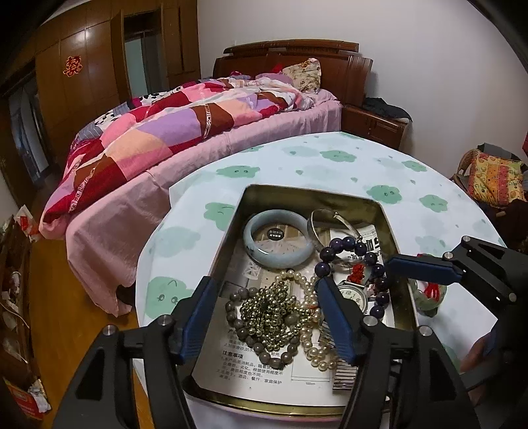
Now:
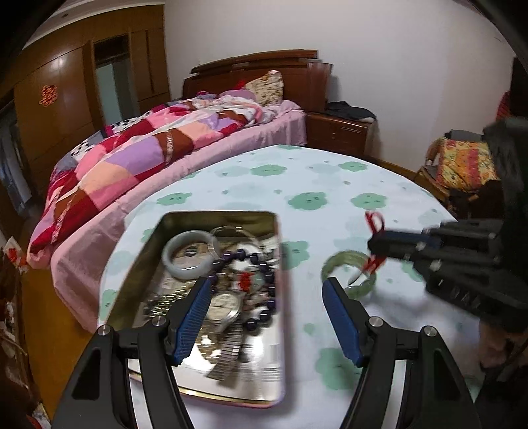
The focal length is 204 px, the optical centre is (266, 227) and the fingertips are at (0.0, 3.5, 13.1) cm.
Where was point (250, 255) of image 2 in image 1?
[358, 245]
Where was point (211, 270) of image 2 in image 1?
[309, 259]
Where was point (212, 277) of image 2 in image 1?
[321, 267]
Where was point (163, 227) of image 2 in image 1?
[245, 201]
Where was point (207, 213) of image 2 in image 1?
[300, 190]
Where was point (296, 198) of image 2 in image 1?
[373, 189]
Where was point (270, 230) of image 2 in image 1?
[362, 219]
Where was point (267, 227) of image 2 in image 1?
[357, 215]
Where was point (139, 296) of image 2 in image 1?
[218, 289]
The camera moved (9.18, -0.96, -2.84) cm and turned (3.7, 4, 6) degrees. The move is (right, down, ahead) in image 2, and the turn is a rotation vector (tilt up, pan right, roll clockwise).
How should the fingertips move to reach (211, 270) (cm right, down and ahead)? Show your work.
Same point in image 1: (309, 259)
Lens distortion: small
Corrected for the turn = (309, 259) rotated by (-3.7, -4, -6) degrees = (299, 268)
Parallax in x = 299 − 211 = 88 px
Pixels from centre = 299 − 266 = 33 px
Depth = (focal length × move right − pixels from centre × move ahead) / parallax = (204 × 9.18 − 33 × (-2.84)) / 88 = (1872.72 − (-93.72)) / 88 = 1966.44 / 88 = 22.3 cm
Right of the camera ≈ -6.3 cm
Down from the camera ≈ 4.9 cm
From the fingertips = (right, down, depth) − fingertips = (-6.3, 4.9, 22.3) − (0.0, 3.5, 13.1) = (-6.3, 1.4, 9.2) cm
Between the fingers? no
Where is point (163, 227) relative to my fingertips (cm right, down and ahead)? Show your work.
Same point in image 1: (245, 201)
Lens distortion: too large to triangulate
Depth by eye ≈ 23.4 cm
Right of the camera ≈ -13.0 cm
Down from the camera ≈ 0.0 cm
From the fingertips = (right, down, depth) − fingertips = (-13.0, 0.0, 23.4) − (0.0, 3.5, 13.1) = (-13.0, -3.5, 10.3) cm
Between the fingers? no
